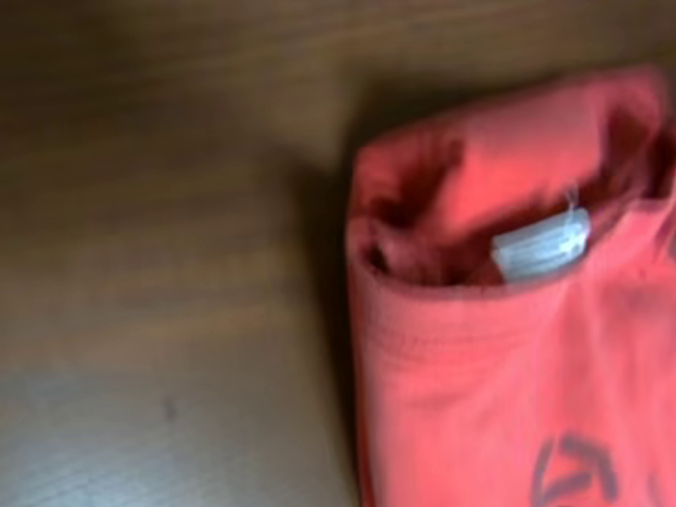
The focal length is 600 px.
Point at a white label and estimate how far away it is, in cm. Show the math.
Position in the image: (540, 247)
Opposite edges: (536, 224), (553, 271)
Size in the image = √((553 - 536)² + (271 - 224)²) = 50 px
Real size ≈ 1.6 cm
Depth = focal length × real size / size in the image = 600 × 1.6 / 50 = 19.2 cm
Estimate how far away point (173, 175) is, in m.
0.191
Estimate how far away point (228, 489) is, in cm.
20.7
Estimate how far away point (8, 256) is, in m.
0.174
